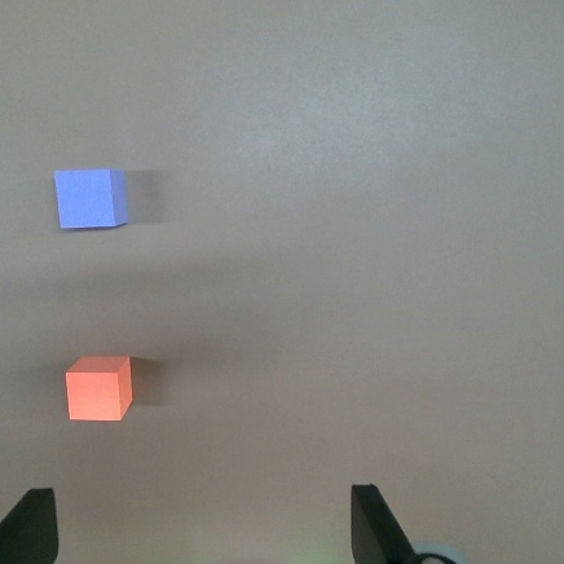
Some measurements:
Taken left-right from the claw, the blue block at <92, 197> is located 13.8 centimetres left.
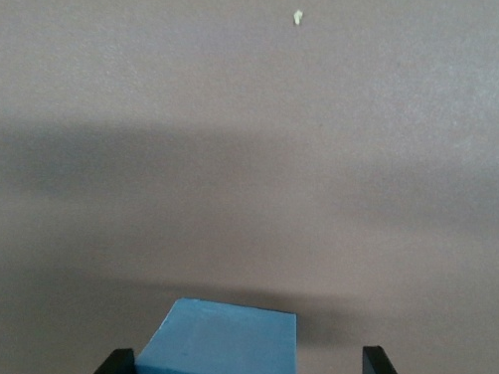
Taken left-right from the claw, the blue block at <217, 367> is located 1.1 centimetres left.
